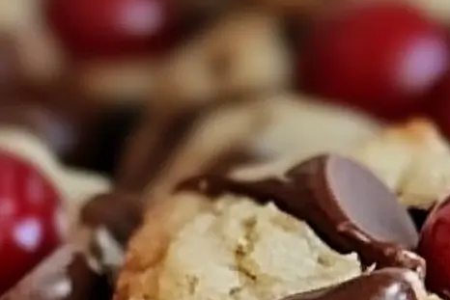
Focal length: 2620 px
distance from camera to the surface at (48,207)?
roughly 0.233 meters

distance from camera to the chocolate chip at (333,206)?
roughly 0.217 meters

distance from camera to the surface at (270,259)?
roughly 0.217 meters

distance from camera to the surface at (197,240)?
roughly 0.220 meters

